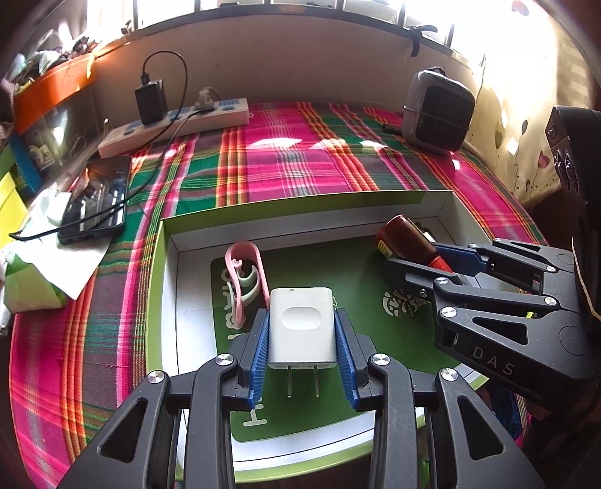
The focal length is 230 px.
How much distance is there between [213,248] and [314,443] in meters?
0.14

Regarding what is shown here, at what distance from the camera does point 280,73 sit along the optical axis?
35.5cm

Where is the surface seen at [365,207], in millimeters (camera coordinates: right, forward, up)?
(49, 168, 36)

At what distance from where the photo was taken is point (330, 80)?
375 mm

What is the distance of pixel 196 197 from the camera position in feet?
0.63

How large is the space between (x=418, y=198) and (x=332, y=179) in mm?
88

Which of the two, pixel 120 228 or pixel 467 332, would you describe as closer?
pixel 467 332

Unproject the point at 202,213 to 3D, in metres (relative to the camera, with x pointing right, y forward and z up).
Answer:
(-0.062, 0.135, 0.027)

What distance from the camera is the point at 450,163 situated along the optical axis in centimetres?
30.2

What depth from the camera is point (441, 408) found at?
0.05 meters

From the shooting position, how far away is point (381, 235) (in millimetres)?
152

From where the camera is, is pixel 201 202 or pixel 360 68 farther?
pixel 360 68

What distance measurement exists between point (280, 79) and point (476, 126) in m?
0.51

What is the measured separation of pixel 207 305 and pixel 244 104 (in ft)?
1.01

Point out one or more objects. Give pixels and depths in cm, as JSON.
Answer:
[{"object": "pink clip", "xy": [244, 280], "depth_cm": 12.8}, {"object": "white plug adapter", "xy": [301, 326], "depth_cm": 10.6}, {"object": "green-floored box lid", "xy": [301, 205], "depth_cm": 15.2}]

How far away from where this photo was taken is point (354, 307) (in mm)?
142

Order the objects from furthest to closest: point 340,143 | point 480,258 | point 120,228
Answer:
point 340,143 > point 120,228 > point 480,258

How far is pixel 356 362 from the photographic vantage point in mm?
74
